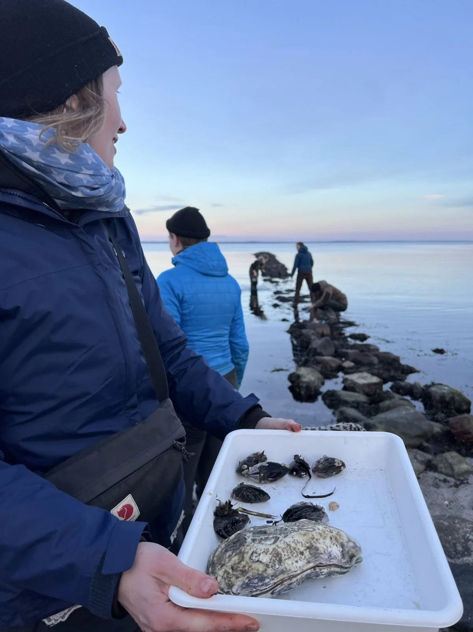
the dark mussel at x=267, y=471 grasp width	4 cm
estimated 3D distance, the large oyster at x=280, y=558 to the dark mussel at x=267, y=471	18 cm
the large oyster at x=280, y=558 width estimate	9 cm
